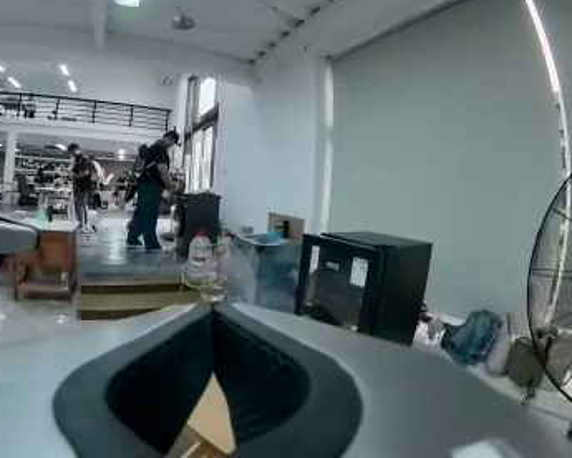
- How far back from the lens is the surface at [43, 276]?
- 1.81 metres.
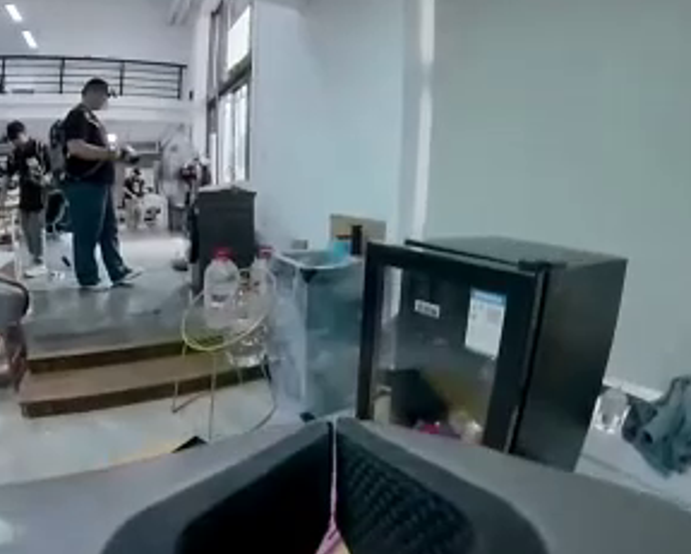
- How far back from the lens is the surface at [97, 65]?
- 4.60 metres.
